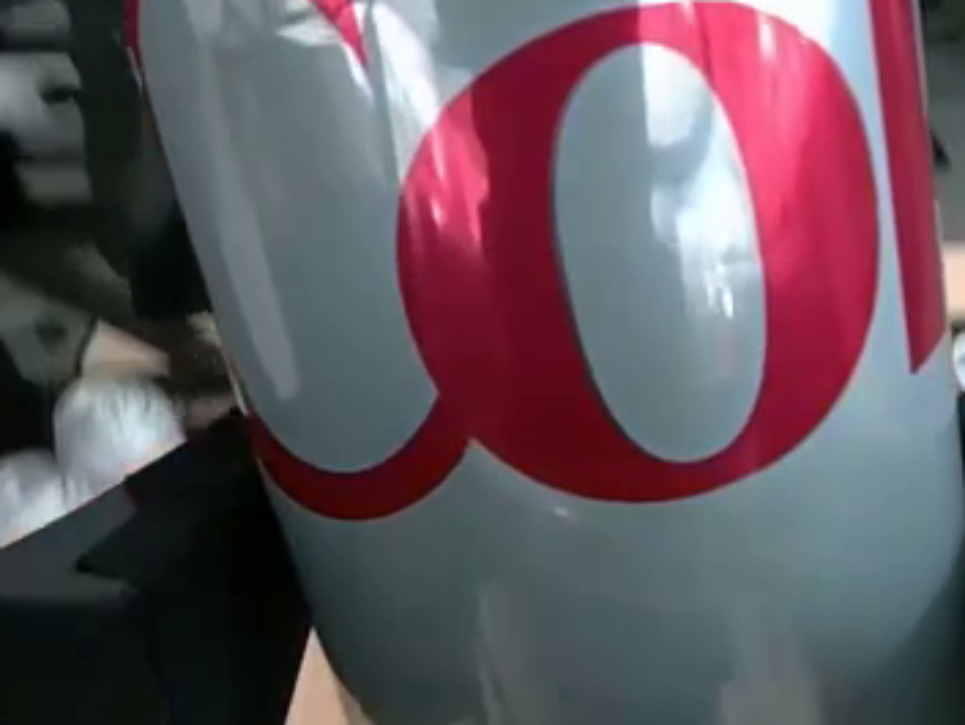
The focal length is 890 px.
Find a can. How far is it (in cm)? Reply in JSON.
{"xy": [520, 23], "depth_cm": 6.4}
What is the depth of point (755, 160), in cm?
6.7
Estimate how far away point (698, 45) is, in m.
0.066
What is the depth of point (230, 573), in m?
0.071
